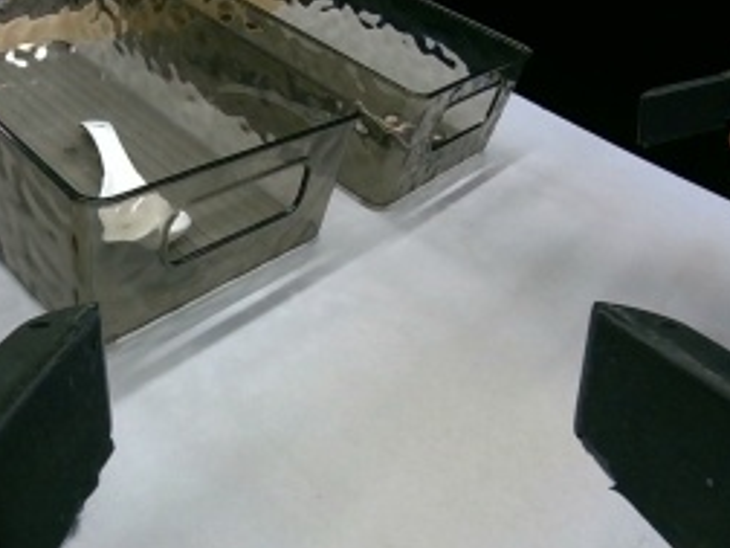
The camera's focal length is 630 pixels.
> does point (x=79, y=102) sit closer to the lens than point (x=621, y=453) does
No.
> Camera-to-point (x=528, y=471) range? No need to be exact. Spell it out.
Twenty-seven centimetres.
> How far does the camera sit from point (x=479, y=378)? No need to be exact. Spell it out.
Thirty centimetres.
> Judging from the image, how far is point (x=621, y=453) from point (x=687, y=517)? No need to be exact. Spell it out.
One centimetre.
